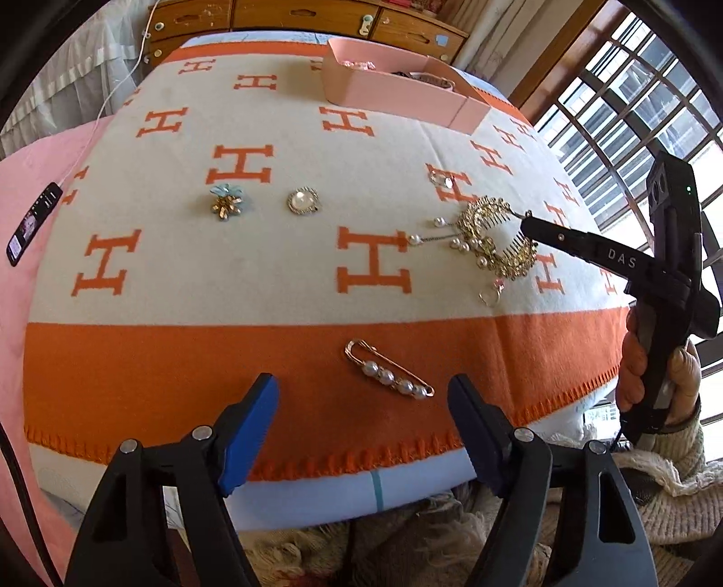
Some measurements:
Query: please estimate depth for the point at (213, 414)
Round it. Answer in a sentence.
Result: It's about 0.11 meters away.
Query: How far off is the point at (438, 338) from whoever took this picture? Round it. Answer in a sentence.
Result: Its depth is about 0.16 meters.
Query: Between the point at (269, 435) and the point at (240, 450), which is further from where the shot was taken? Answer in a sentence.
Result: The farther one is the point at (269, 435).
Query: The point at (246, 241) — depth? Round it. Answer in a sentence.
Result: I'd say 0.15 meters.
Query: distance from camera to the point at (259, 492)? Round it. Answer in a sentence.
Result: That's 0.10 meters.
Query: Distance of the point at (307, 381) from the lens? Round it. Answer in a sentence.
Result: The point at (307, 381) sits about 0.13 meters away.
Query: Distance from the point at (246, 241) to the point at (213, 414)? Round it. Tell me briefly.
Result: Just about 0.09 meters.
